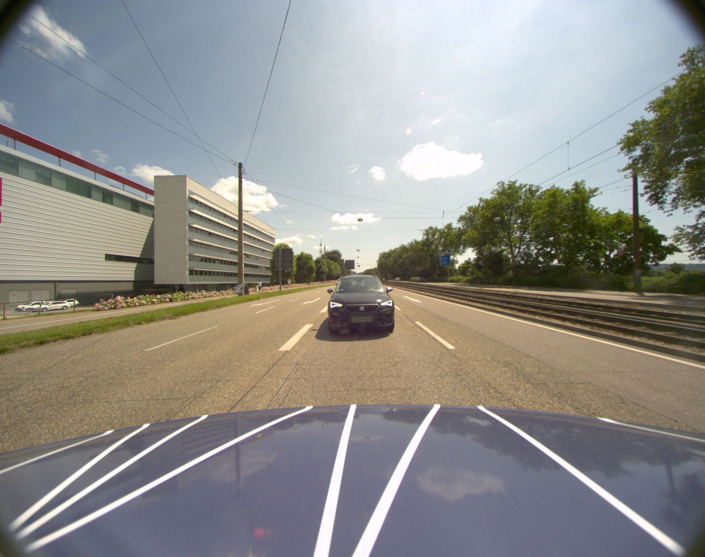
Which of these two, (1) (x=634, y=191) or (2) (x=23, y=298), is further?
(2) (x=23, y=298)

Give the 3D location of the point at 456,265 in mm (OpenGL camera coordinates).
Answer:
(31726, 4932, -76692)

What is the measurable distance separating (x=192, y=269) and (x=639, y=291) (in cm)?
7251

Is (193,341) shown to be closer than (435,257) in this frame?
Yes

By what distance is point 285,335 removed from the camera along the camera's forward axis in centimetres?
740

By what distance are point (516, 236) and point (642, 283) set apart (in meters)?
21.9

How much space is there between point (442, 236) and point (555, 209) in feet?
139

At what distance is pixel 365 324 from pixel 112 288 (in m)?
74.6

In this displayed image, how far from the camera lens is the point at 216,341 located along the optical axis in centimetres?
699

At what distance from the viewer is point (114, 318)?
35.5 ft

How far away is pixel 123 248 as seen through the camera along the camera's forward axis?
58570mm

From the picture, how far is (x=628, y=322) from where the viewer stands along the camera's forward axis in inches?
325

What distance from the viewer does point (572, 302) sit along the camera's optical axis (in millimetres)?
14250

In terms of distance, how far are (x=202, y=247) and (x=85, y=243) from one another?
2045 centimetres

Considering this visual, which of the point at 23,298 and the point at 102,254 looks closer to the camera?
the point at 23,298

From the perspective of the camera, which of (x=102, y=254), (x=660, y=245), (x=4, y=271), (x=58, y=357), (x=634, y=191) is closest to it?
(x=58, y=357)

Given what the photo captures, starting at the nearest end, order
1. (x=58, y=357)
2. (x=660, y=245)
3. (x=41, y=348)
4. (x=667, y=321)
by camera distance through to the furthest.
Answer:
(x=58, y=357) → (x=41, y=348) → (x=667, y=321) → (x=660, y=245)

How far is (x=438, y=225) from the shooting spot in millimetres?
76730

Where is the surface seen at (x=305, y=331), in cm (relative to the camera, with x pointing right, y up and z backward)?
(-154, -159, -786)

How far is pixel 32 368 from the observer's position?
517 cm

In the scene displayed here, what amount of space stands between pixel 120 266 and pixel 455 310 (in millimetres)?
75426

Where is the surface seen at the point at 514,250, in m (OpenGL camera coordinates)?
(27.53, 5.19, -42.49)

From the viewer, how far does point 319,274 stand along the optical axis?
68.4 m
